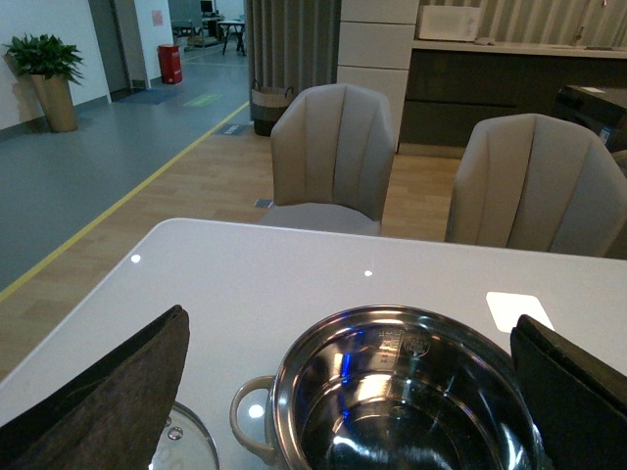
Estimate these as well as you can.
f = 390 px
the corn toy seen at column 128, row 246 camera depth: corn toy not found
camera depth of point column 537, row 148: 1.151 m
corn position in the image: not found
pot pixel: column 411, row 401
